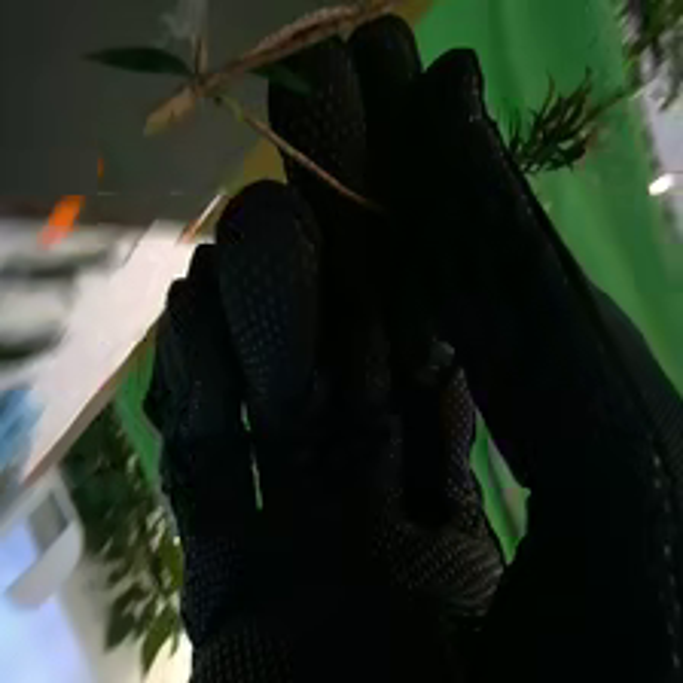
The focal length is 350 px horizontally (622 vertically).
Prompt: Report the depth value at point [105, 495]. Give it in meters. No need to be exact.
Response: Approximately 2.41 m.

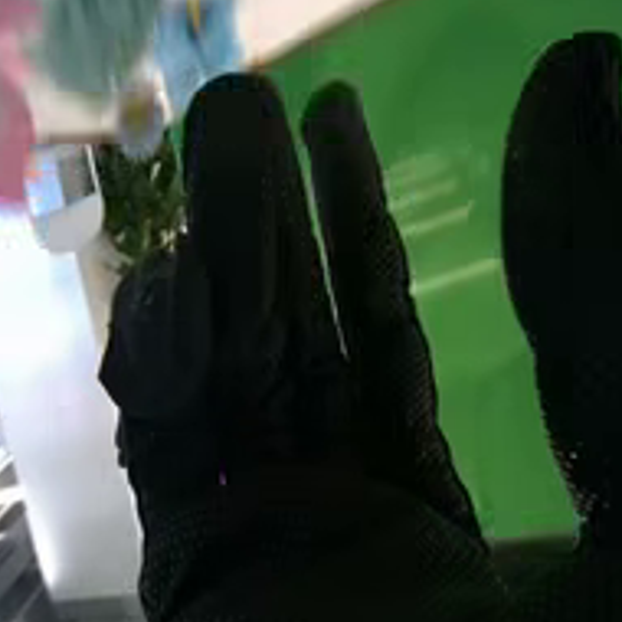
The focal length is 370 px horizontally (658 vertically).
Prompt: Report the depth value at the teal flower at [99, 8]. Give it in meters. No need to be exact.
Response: Approximately 0.10 m.

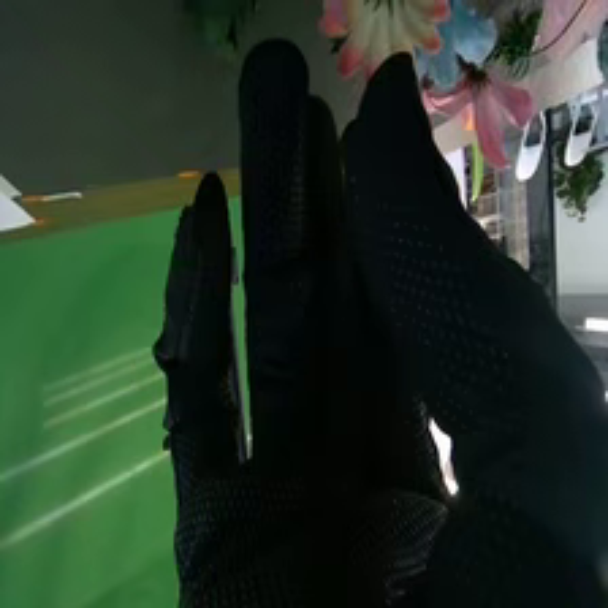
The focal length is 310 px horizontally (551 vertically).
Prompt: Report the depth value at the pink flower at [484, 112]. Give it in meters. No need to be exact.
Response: Approximately 0.20 m.

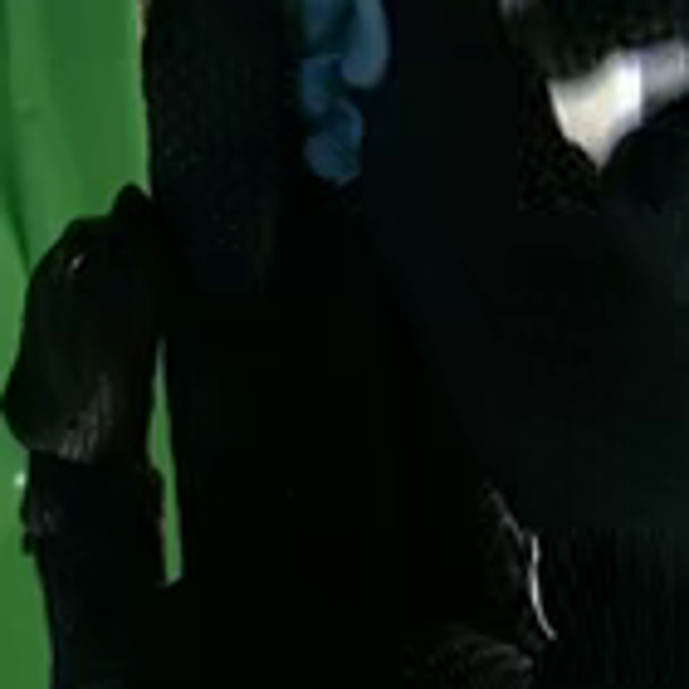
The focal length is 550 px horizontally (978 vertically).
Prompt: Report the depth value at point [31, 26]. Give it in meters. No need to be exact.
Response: Approximately 1.14 m.

